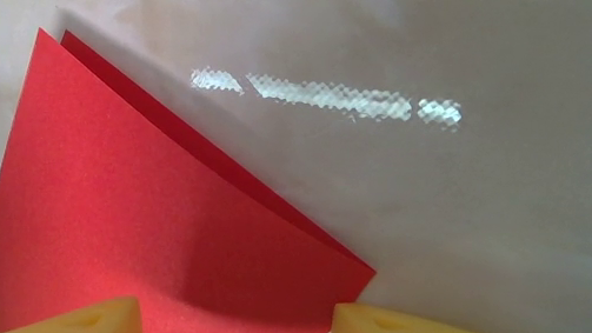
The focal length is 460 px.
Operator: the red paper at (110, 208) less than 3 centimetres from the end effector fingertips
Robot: No
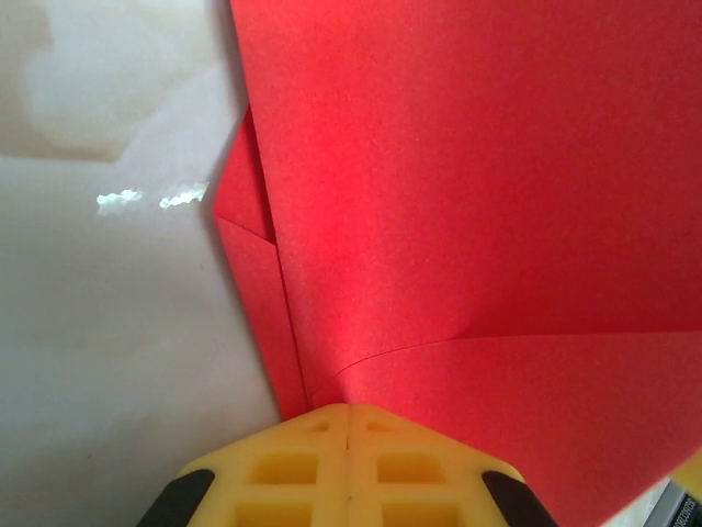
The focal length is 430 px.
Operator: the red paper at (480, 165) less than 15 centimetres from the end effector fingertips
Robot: Yes
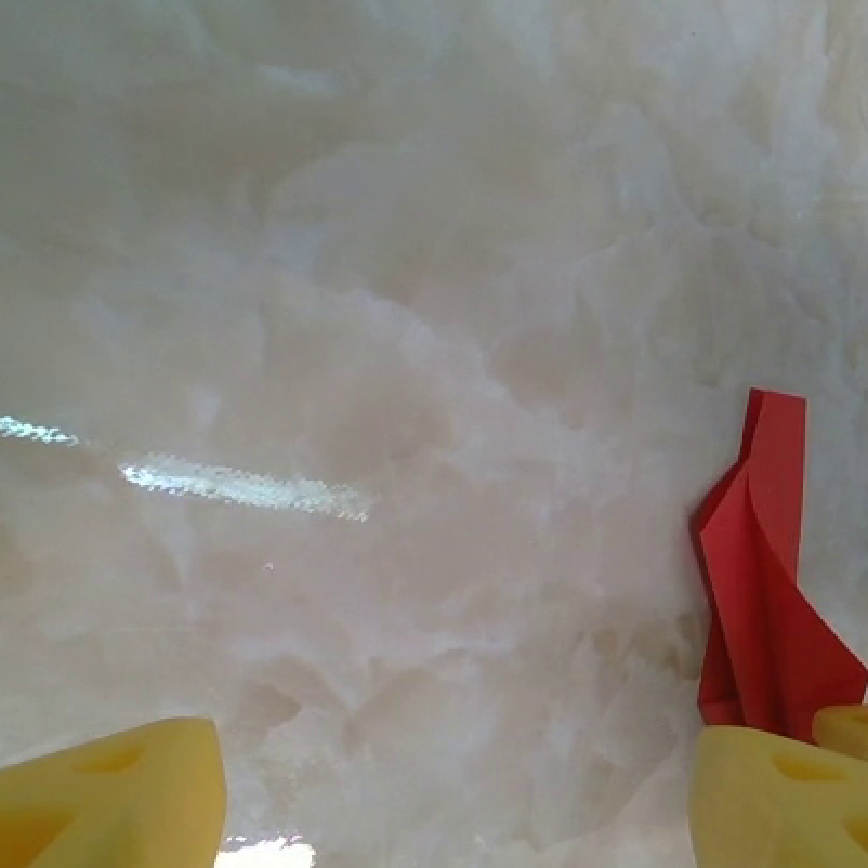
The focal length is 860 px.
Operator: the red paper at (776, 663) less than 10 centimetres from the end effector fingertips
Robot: No
